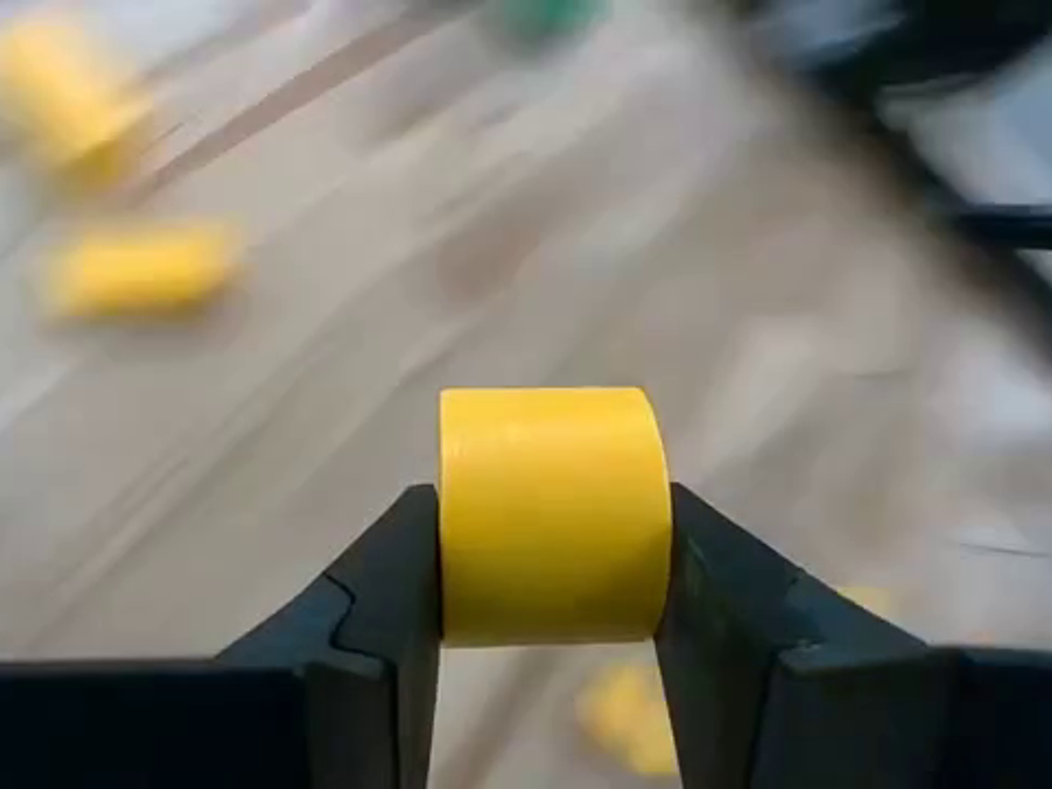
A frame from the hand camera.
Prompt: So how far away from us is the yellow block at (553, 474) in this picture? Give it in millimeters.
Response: 90 millimeters.

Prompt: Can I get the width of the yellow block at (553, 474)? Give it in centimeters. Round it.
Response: 3 centimeters.

